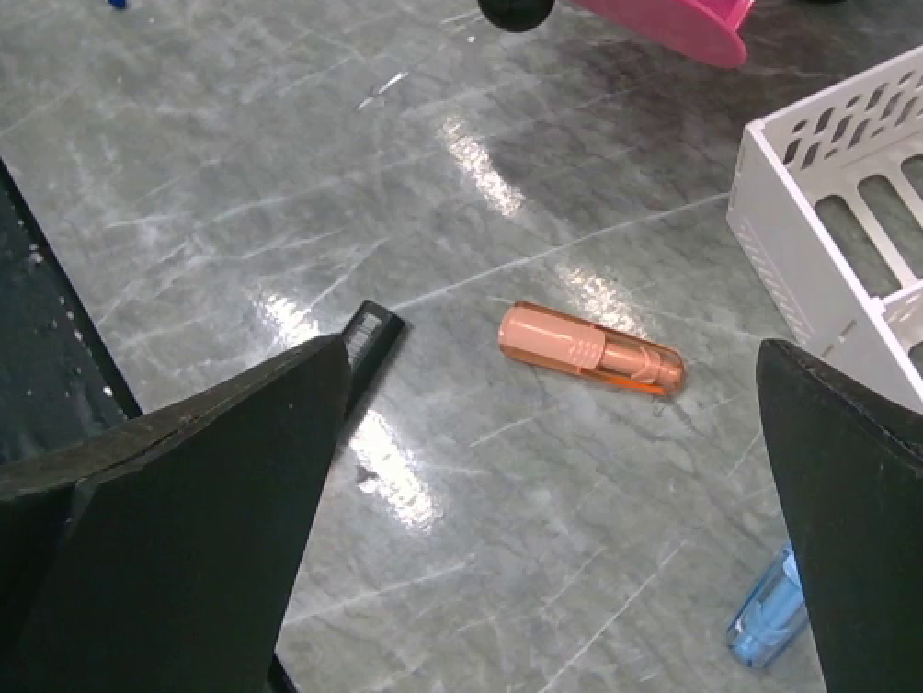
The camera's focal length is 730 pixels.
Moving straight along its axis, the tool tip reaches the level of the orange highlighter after 104 mm.
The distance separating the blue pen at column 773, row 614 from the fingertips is 198 mm.
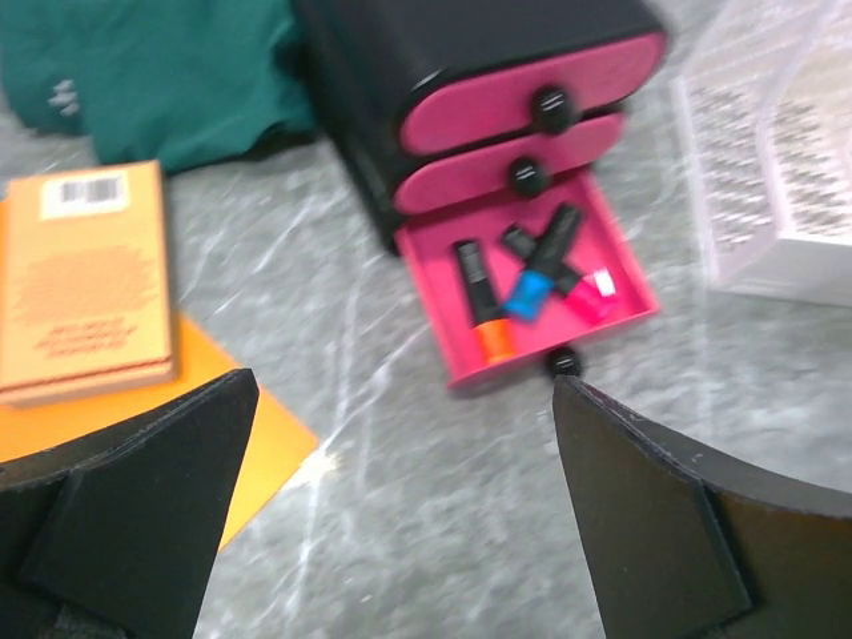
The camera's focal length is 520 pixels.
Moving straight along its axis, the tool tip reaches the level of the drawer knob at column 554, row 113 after 207 mm.
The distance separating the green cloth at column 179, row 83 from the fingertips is 399 mm.
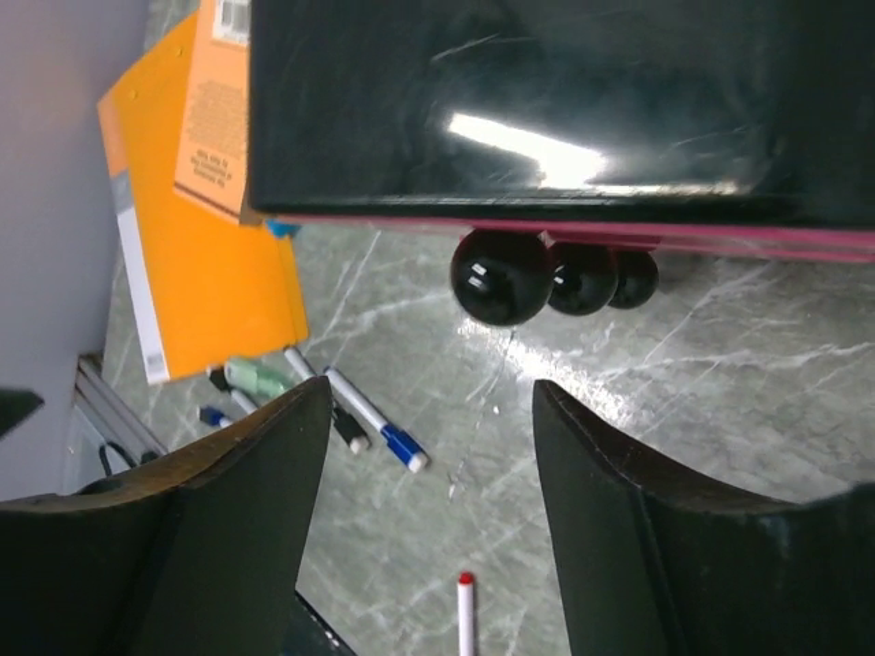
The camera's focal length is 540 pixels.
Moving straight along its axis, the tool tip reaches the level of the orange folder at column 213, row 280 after 269 mm.
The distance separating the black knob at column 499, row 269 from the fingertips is 39 mm.
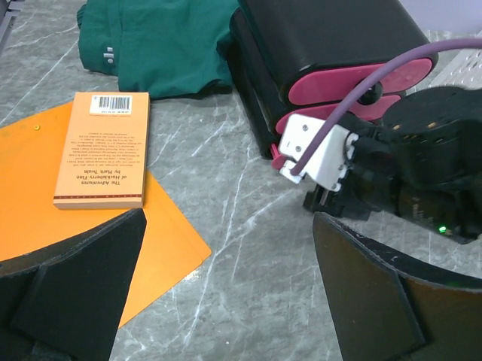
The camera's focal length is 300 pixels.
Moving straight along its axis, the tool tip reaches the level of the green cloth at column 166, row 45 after 376 mm.
